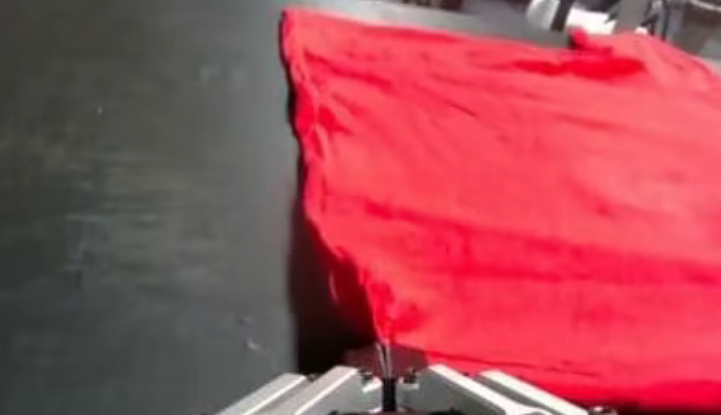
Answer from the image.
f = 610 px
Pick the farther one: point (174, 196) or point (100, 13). point (100, 13)
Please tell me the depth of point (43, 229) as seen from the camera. around 26.9 cm
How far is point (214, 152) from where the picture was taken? around 34.9 cm
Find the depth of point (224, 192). around 31.9 cm
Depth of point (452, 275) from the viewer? around 29.6 cm
